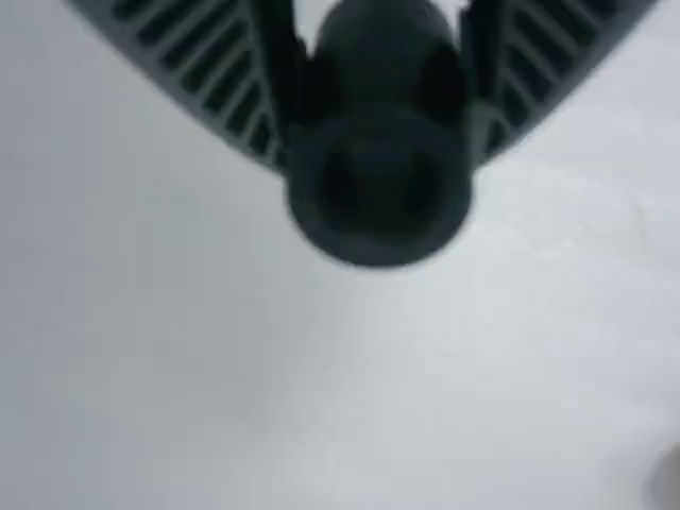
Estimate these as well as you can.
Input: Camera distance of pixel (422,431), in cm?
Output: Around 17.9 cm.
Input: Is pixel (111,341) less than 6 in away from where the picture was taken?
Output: Nope
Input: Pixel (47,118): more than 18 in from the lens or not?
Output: Nope
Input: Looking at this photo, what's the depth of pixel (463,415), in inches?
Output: Its depth is about 7.0 in.
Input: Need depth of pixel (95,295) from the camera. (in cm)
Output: 19.1 cm or so.
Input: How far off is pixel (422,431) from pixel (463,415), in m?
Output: My estimate is 0.016 m.
